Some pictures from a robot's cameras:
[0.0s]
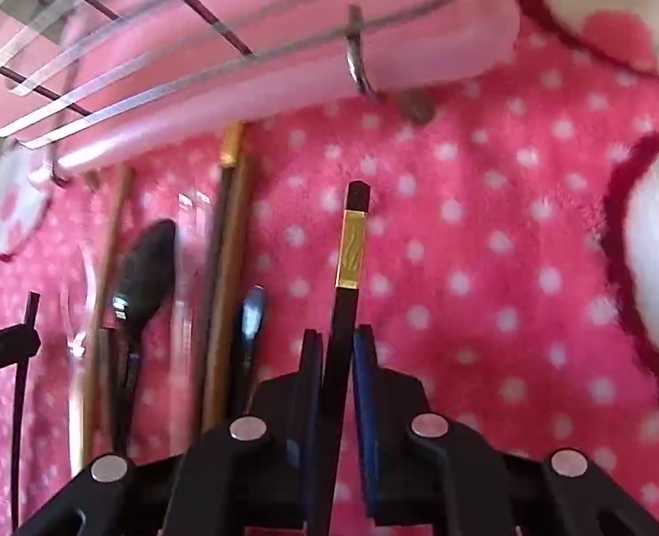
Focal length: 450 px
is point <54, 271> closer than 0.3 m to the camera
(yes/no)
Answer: Yes.
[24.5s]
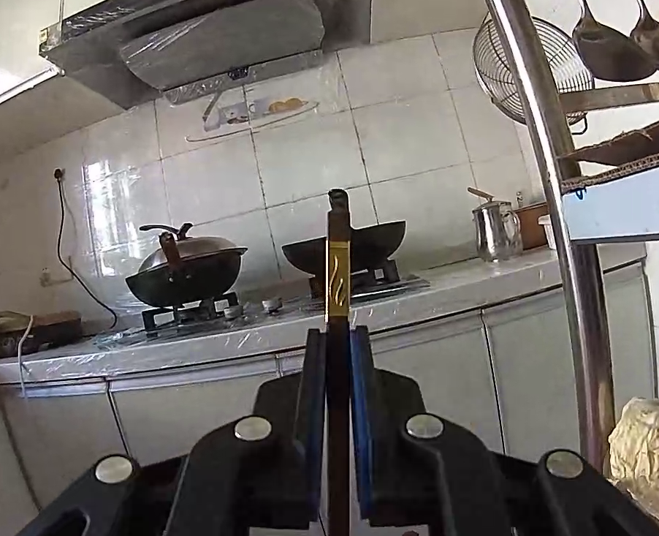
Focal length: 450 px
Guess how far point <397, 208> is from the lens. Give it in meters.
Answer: I'd estimate 1.384 m.
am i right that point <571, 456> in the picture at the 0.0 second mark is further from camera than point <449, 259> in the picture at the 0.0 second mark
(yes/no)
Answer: No.
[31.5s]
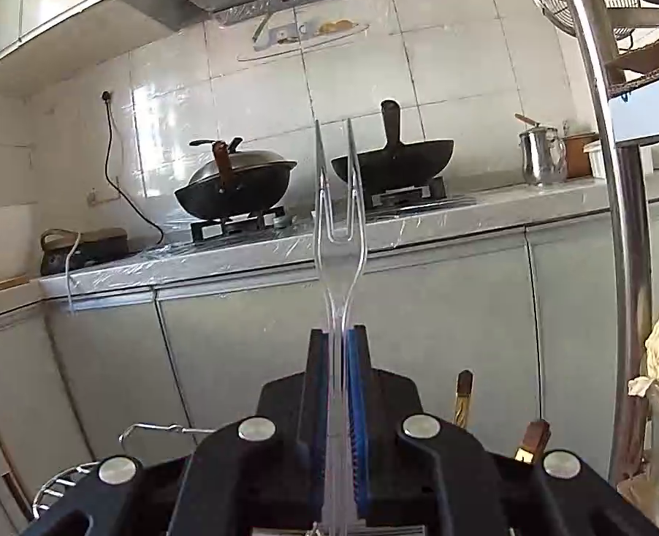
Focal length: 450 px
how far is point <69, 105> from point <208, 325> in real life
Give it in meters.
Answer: 1.259 m
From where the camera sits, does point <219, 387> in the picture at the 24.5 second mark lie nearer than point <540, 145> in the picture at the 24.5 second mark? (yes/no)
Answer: No.
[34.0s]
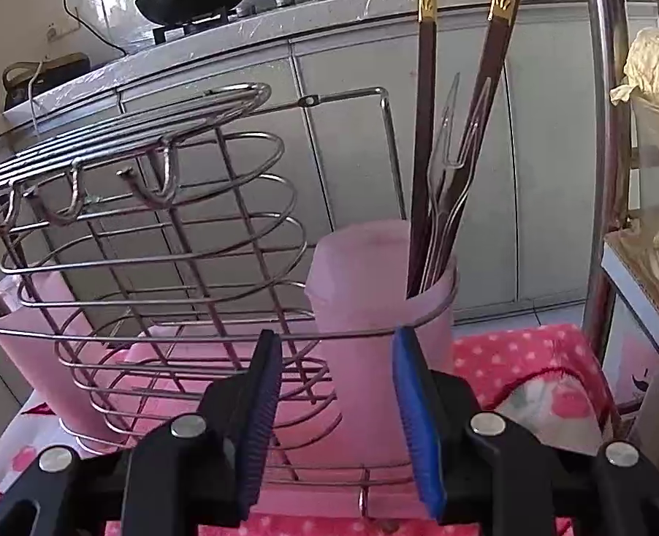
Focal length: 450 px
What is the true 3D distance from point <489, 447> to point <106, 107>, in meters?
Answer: I get 1.019 m.
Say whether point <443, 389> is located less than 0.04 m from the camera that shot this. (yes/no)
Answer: No.
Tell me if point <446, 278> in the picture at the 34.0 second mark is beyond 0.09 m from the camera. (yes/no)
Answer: Yes.
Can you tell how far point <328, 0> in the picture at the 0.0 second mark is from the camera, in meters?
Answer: Around 0.132 m.
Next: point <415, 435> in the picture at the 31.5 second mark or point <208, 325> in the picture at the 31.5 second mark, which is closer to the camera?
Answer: I'd say point <415, 435> in the picture at the 31.5 second mark.
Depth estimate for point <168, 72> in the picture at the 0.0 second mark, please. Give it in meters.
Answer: Looks like 0.163 m.
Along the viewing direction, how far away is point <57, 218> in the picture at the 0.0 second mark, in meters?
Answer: About 0.249 m.
